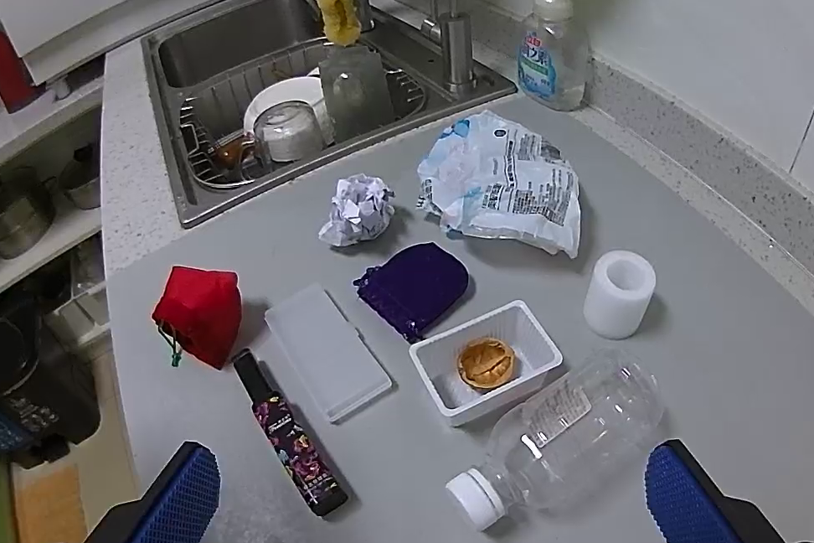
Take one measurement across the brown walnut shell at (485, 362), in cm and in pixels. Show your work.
True size ≈ 3.9 cm
Opposite edges: (459, 376), (513, 349)
Size in pixels = √((513 - 459)² + (376 - 349)²) = 60 px
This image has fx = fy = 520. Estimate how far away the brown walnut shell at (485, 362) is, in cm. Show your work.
Depth = focal length · true size / size in pixels = 520 · 3.9 / 60 = 33.8 cm
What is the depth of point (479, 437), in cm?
30.7
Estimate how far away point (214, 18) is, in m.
0.894
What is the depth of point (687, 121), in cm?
41.5
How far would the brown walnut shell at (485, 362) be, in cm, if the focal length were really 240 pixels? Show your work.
Depth = focal length · true size / size in pixels = 240 · 3.9 / 60 = 15.6 cm
